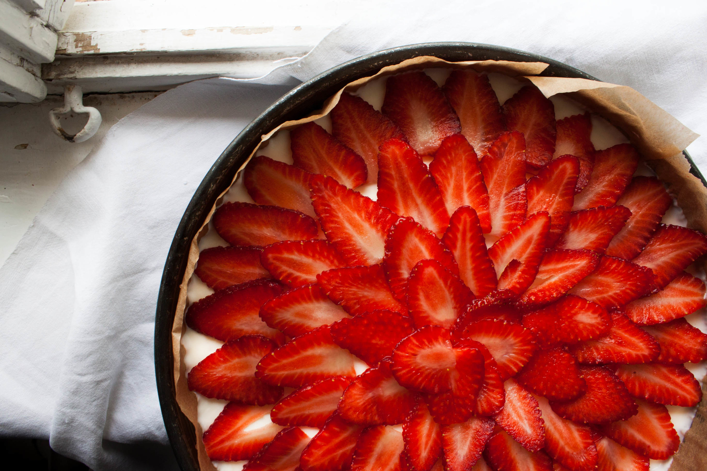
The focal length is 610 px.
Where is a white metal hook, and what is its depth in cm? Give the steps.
Position in the image: (76, 108)
Endpoints: (66, 85), (83, 141)
Size in the image = √((83 − 66)² + (141 − 85)²) = 59 px
Physical size ≈ 3.0 cm
Depth = focal length × physical size / size in the image = 610 × 3.0 / 59 = 31.0 cm
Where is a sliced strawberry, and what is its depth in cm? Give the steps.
Position in the image: (262, 224)
Endpoints: (213, 221), (318, 229)
Size in the image = √((318 − 213)² + (229 − 221)²) = 105 px
Physical size ≈ 4.5 cm
Depth = focal length × physical size / size in the image = 610 × 4.5 / 105 = 26.1 cm
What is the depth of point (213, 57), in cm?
30.5
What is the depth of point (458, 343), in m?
0.237
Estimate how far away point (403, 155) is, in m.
0.251
